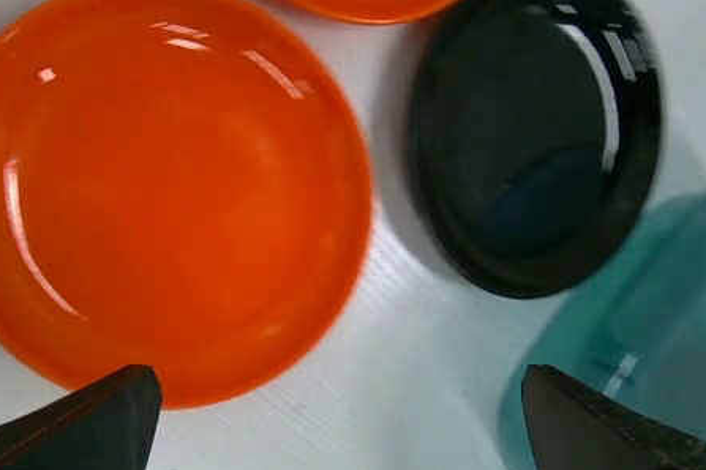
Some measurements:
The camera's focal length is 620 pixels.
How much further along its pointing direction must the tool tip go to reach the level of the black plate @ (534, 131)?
Roughly 16.6 centimetres
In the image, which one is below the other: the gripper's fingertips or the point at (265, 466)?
The point at (265, 466)
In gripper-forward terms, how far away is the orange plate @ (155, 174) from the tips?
Roughly 10.0 centimetres
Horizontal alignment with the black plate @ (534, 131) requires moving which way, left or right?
Right
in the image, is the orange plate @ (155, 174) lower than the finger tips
No
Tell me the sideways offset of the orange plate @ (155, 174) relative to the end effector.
Left by 6.9 centimetres
